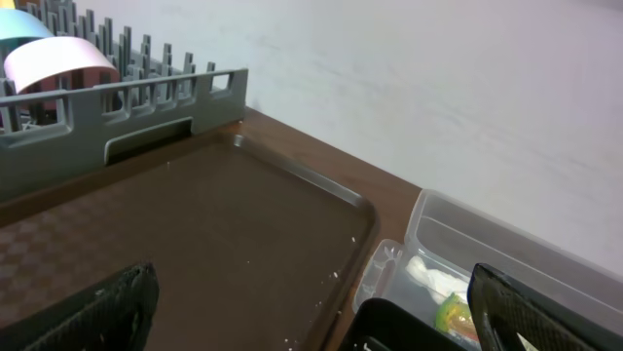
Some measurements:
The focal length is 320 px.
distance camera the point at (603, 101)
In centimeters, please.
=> 45.4 centimeters
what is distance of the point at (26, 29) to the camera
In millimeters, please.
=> 393 millimeters
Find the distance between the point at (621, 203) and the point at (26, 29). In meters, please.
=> 0.871 meters
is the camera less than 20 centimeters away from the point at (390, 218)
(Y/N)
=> N
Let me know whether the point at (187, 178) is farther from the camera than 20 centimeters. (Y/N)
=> Y
